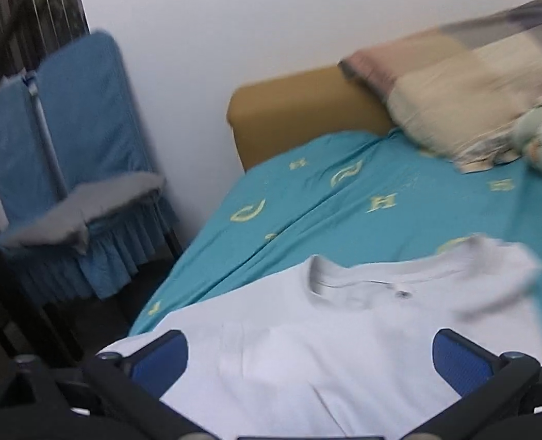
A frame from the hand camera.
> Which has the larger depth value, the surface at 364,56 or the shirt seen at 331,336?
the surface at 364,56
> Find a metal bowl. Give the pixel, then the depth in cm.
I can't spot any metal bowl.
